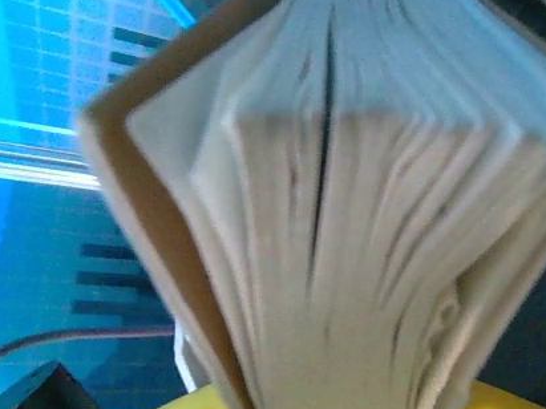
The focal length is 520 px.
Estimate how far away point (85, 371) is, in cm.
72.1
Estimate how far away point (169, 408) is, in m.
0.071
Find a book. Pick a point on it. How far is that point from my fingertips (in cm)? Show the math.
Where the fingertips would meet: at (347, 384), depth ~ 9.3 cm
Book: at (344, 193), depth ~ 4.9 cm
Forward = object depth - fingertip depth = 4.9 - 9.3 = -4.4 cm
Right of the fingertips ~ -0.1 cm
Down from the fingertips ~ -3.4 cm
Distance = sqrt(forward**2 + right**2 + down**2) = sqrt((-4.4)**2 + (-0.1)**2 + (-3.4)**2) = 5.6 cm
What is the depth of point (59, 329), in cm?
72.9
